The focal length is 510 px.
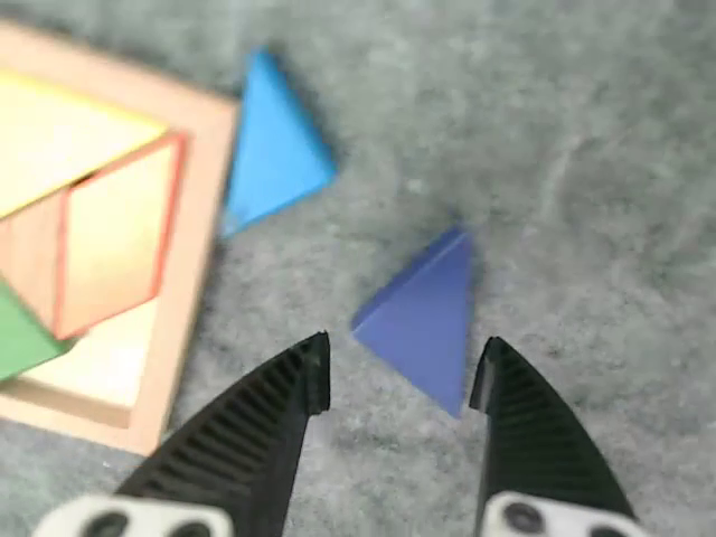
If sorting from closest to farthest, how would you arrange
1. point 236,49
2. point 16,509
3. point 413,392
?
point 236,49
point 413,392
point 16,509

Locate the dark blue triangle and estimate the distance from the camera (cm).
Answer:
[424, 316], 13.5 cm

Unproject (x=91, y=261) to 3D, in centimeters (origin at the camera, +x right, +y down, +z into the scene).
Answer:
(-6.9, 0.0, 13.6)

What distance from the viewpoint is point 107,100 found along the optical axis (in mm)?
118

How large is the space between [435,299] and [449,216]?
2.3 centimetres

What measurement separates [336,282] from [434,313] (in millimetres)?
31

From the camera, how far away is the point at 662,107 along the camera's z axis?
12.1 cm

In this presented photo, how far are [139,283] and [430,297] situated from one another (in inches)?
3.08

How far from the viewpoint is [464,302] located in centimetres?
13.3

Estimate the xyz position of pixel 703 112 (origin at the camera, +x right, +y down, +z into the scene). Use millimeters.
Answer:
(84, -36, 121)

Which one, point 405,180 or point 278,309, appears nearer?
point 405,180

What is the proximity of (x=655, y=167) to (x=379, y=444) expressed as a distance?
11.8 centimetres

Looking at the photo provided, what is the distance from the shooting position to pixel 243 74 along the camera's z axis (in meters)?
0.123

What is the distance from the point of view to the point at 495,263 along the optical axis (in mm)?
142

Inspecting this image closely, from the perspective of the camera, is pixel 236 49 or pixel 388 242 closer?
pixel 236 49

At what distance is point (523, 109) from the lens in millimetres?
123

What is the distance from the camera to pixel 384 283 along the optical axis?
0.482ft

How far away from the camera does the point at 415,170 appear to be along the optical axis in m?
0.132

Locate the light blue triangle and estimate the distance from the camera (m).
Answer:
(271, 144), 0.122 m
